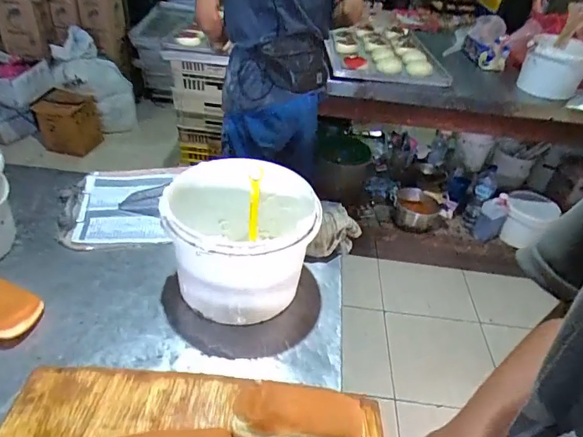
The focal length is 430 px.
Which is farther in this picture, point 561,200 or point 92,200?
point 561,200

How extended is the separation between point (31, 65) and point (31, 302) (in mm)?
2347

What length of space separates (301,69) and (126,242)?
0.71 m

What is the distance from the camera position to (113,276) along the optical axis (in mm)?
708

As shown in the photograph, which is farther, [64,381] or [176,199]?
[176,199]

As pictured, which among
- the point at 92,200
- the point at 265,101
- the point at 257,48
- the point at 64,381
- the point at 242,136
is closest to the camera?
the point at 64,381

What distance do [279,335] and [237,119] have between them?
866mm

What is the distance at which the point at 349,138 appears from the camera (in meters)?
2.32

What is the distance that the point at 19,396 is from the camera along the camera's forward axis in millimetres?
523

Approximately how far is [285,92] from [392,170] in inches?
44.56

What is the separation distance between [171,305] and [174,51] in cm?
134.5

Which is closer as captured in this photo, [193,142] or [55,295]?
[55,295]

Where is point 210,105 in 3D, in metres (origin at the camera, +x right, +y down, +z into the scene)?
(-0.346, -0.481, 1.824)

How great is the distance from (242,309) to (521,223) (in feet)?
5.46

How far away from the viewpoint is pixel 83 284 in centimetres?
69.9

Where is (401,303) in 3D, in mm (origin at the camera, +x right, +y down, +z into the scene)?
(474, 370, 1876)

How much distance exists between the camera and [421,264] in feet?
6.46

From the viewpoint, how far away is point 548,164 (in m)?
2.14

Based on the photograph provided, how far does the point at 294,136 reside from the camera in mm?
1544

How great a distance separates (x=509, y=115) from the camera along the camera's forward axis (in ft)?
5.53

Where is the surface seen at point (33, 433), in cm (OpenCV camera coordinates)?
(-29.4, 24.5, 48.4)

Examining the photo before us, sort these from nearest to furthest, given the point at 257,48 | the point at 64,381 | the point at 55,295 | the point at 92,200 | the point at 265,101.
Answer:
the point at 64,381 < the point at 55,295 < the point at 92,200 < the point at 257,48 < the point at 265,101

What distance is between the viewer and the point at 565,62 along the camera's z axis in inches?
61.16
